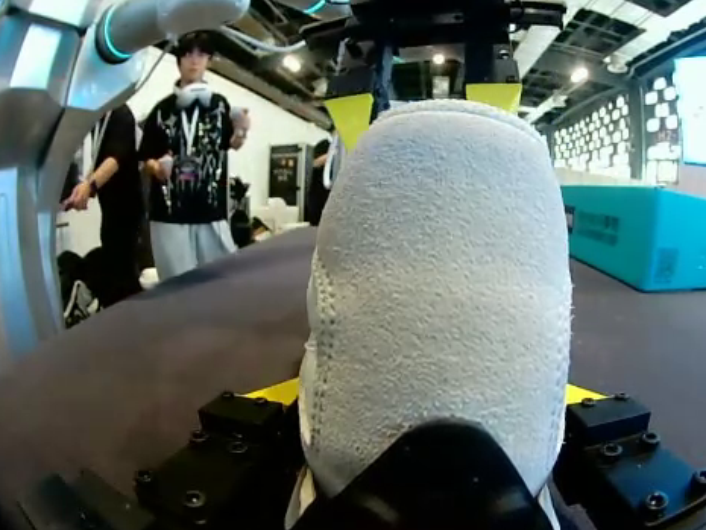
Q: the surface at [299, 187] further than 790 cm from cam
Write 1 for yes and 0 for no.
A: 0
